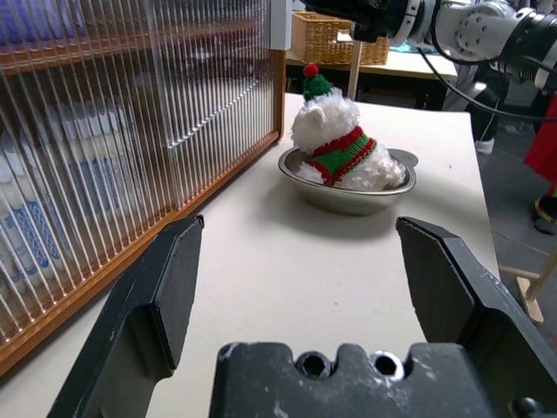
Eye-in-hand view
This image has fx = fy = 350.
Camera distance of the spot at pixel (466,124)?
62 cm

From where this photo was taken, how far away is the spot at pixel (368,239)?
33 cm

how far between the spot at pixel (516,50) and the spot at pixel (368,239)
24 cm

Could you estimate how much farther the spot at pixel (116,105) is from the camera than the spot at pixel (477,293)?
17 cm

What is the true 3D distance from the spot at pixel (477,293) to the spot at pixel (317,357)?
4 cm

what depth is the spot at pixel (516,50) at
33 cm

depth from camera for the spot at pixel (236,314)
25 cm

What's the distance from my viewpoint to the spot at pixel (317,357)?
6 cm

